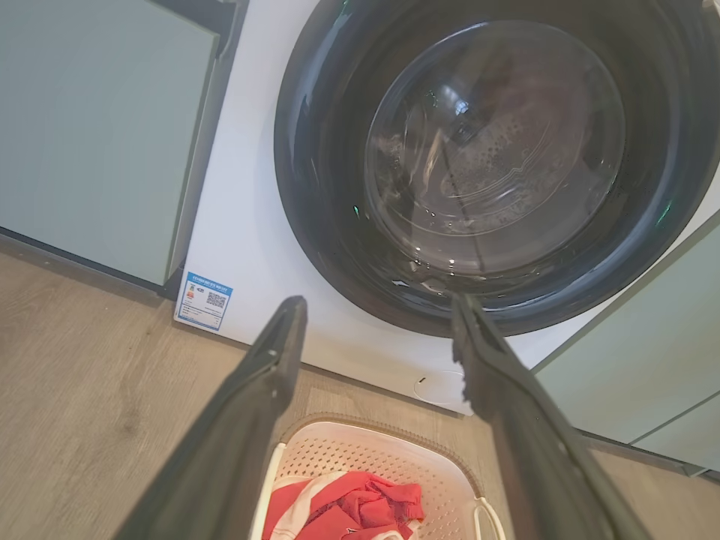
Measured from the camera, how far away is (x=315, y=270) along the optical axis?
0.536 meters

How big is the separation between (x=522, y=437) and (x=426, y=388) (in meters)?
0.673

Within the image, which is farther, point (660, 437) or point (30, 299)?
point (660, 437)

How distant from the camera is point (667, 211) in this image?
1.298 feet

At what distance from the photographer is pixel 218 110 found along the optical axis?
414 mm

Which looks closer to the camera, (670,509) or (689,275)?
(689,275)

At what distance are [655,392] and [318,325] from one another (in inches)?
27.90

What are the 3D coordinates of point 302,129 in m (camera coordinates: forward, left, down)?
(0.382, 0.059, -0.146)

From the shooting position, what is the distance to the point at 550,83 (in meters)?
0.366

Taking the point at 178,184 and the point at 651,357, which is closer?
the point at 178,184

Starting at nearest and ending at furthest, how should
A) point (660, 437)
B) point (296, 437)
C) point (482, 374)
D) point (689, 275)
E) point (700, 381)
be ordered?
1. point (482, 374)
2. point (296, 437)
3. point (689, 275)
4. point (700, 381)
5. point (660, 437)

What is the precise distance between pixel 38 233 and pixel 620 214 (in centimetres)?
79.4

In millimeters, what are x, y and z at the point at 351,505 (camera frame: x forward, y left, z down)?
(495, 11, 313)

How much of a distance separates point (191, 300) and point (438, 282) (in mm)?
388

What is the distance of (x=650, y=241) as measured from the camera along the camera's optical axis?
1.373ft

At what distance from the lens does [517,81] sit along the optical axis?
1.224ft

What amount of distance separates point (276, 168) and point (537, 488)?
405 mm

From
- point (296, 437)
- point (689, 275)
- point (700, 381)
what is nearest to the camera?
point (296, 437)

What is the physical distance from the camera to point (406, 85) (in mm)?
381

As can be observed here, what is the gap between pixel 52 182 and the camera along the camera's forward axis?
0.496 m

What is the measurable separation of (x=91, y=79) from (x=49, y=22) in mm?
61

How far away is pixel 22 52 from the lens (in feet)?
1.289

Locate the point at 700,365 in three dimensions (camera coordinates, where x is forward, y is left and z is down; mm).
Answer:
(658, -664, 189)
